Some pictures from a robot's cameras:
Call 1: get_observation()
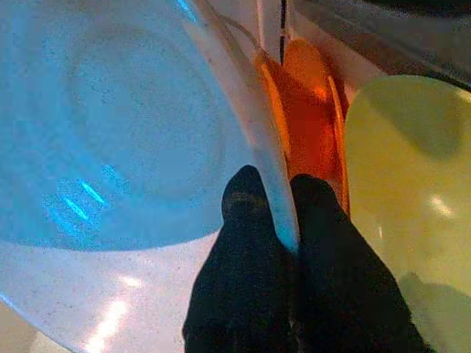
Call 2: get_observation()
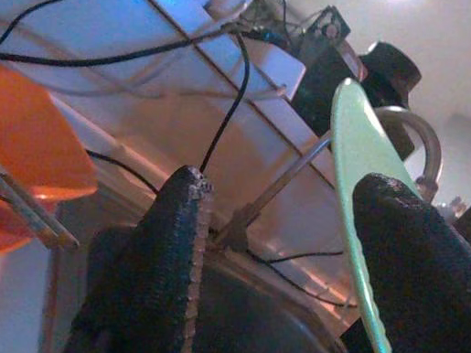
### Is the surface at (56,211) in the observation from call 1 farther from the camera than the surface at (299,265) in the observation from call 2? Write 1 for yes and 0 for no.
0

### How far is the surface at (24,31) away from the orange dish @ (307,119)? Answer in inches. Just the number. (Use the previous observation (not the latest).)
9.8

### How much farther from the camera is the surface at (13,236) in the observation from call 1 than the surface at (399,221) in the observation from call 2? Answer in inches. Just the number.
4.0

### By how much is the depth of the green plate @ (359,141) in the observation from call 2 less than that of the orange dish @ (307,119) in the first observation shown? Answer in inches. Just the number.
4.8

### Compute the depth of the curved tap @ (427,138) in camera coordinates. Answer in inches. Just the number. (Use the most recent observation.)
17.7

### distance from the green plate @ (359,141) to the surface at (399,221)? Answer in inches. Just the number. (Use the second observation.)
5.8

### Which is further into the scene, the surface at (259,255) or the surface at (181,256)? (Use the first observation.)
surface at (181,256)

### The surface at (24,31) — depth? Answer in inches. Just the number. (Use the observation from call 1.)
5.1

